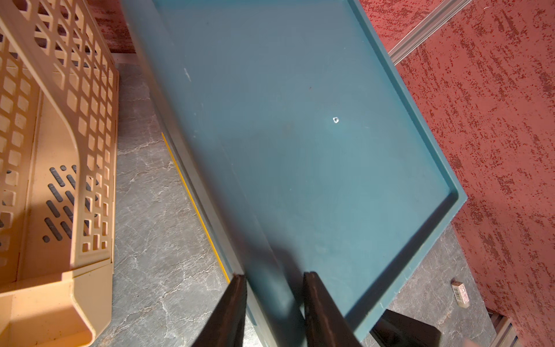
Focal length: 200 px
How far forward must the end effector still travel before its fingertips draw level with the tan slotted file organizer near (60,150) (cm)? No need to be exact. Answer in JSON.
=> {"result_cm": 17}
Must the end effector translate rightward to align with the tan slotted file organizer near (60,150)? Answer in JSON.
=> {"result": false}
